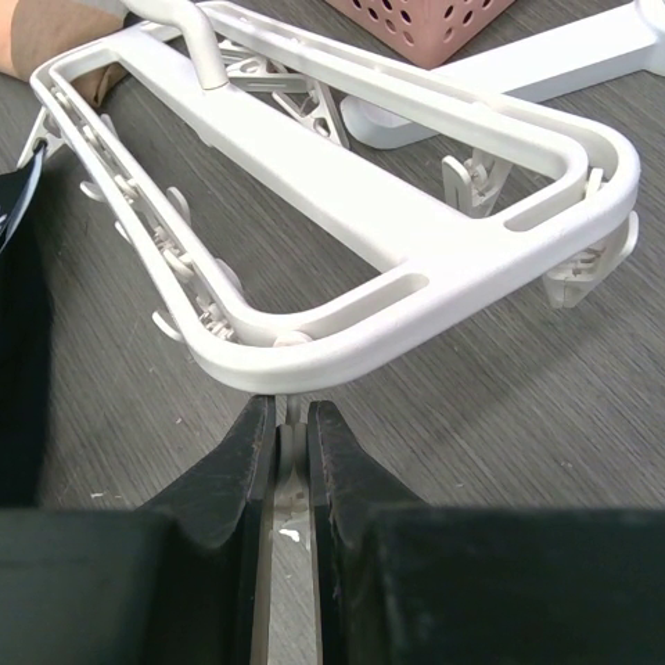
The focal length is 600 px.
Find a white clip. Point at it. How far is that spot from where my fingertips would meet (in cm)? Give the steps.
Where the fingertips would meet: at (290, 412), depth ≈ 14.9 cm
White clip: at (475, 179), depth ≈ 21.6 cm
Ahead = object depth - fingertip depth = 21.6 - 14.9 = 6.7 cm
Right of the fingertips ≈ 6.6 cm
Down from the fingertips ≈ -7.6 cm
Distance = sqrt(ahead^2 + right^2 + down^2) = sqrt(6.7^2 + 6.6^2 + (-7.6)^2) = 12.1 cm
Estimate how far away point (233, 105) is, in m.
0.25
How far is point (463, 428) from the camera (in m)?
0.28
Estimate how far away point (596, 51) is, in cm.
30.6
